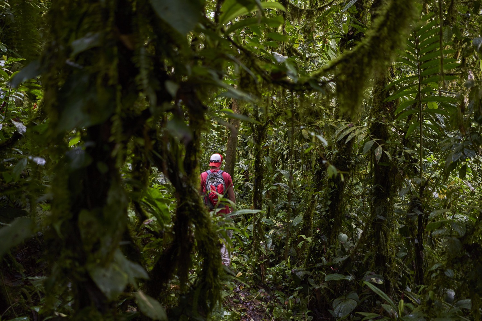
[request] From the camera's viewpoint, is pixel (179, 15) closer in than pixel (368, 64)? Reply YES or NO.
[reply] YES.
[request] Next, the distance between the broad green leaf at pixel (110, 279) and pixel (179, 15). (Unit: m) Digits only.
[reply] 1.29
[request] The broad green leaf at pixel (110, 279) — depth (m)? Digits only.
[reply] 1.60
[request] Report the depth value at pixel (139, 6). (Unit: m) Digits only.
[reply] 1.74
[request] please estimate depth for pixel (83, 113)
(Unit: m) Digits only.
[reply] 1.62
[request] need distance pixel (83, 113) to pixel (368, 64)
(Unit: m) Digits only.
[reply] 1.55
